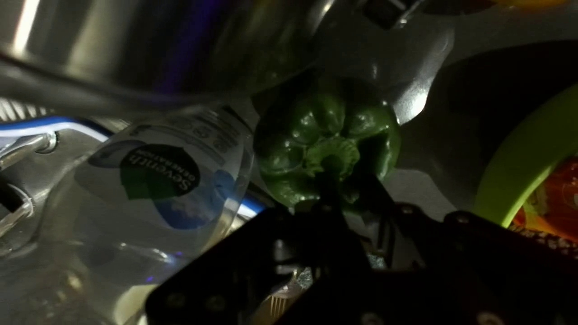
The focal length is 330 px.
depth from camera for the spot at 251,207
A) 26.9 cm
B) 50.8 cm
A)

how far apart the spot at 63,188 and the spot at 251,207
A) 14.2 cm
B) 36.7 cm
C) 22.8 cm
A)

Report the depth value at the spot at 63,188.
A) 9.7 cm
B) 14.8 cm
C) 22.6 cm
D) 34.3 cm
B)

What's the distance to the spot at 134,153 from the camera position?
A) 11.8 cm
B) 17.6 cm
B)

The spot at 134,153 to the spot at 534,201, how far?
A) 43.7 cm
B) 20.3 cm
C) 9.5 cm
B)

